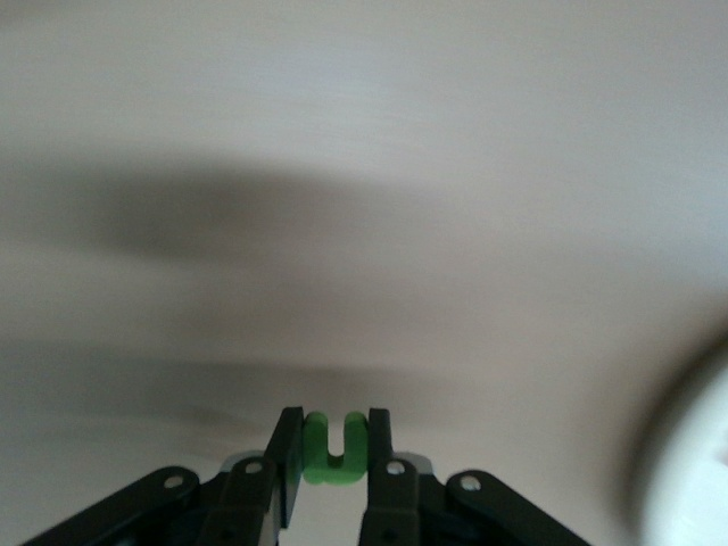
Query: how far away is the surface at (652, 241) from the camera in this shot
In mm, please. A rough figure will do. Reply in plain English.
Result: It's about 203 mm away.
Query: What distance is the surface at (407, 415) from the camera at, in mm? A rough figure will do. Reply in plain English.
Result: Looks like 203 mm.
Query: I want to know how far the surface at (523, 286) is from the camera. In mm, please. A rough figure will do. Reply in plain English.
Result: Approximately 197 mm.
Query: If I'm looking through this camera, how far away is the surface at (572, 436), in mm? A rough figure will do. Reply in plain English.
Result: It's roughly 221 mm from the lens.
Query: What is the true 3D distance from the surface at (407, 415) to the surface at (572, 436), in mm? A rough figure will do. Reply in plain English.
Result: Just about 89 mm.
Query: Estimate the camera's range to the surface at (513, 286). In mm, please. A rough figure will do. Reply in plain English.
Result: Approximately 196 mm.
